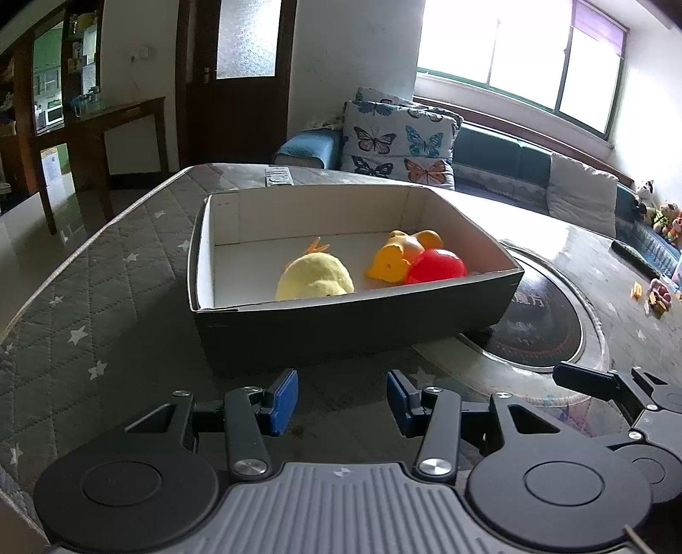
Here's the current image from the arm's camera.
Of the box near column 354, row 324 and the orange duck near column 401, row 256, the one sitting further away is the orange duck.
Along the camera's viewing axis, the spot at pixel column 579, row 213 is 1644 mm out.
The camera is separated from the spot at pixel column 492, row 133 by 1698 mm.
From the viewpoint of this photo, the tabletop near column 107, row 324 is 254 mm away.
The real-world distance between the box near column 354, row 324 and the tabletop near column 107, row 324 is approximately 247 mm.
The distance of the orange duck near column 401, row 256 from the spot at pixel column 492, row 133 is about 1973 mm.
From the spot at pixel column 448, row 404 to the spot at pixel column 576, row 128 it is 3271 mm.
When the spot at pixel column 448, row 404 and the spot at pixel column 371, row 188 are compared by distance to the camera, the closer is the spot at pixel column 448, row 404.
